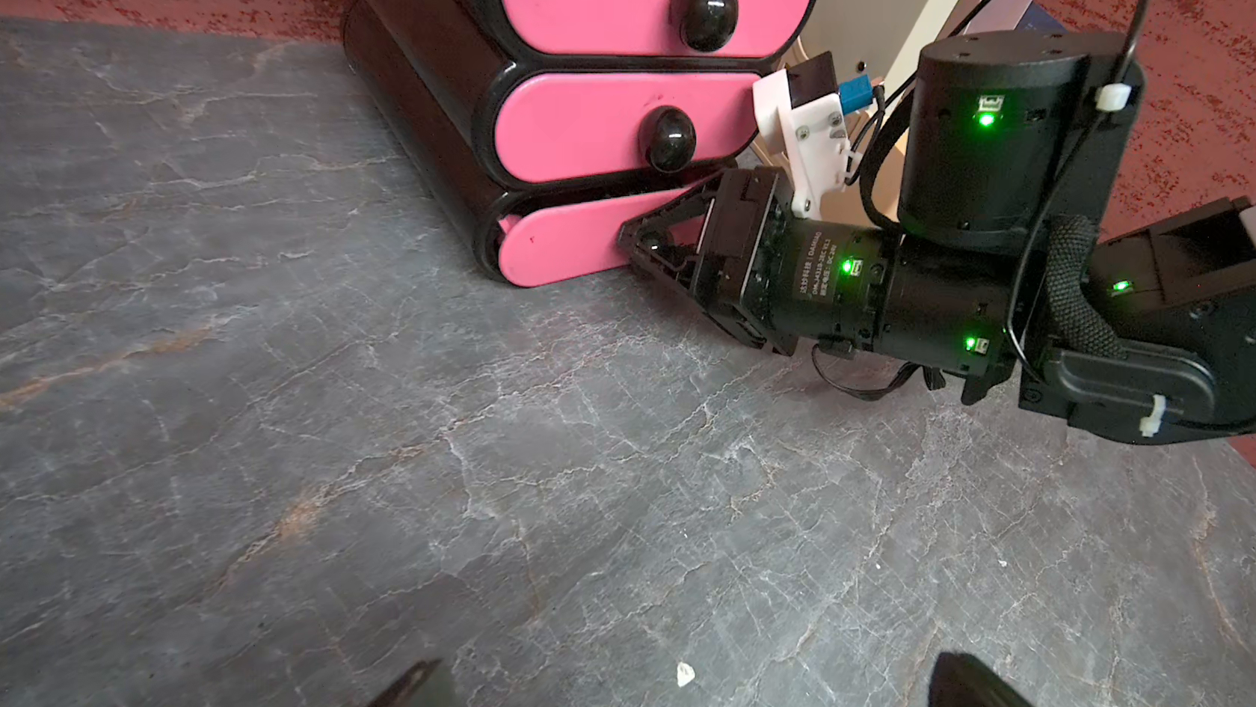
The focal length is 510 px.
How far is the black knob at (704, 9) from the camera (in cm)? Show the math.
Physical size ≈ 2.7 cm
Endpoints: (677, 13), (737, 5)
Size in the image = √((737 - 677)² + (13 - 5)²) = 61 px
Distance from the camera = focal length × physical size / size in the image = 510 × 2.7 / 61 = 22.6 cm
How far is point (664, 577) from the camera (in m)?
0.24
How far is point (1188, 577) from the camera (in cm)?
36.6
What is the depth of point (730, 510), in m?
0.27
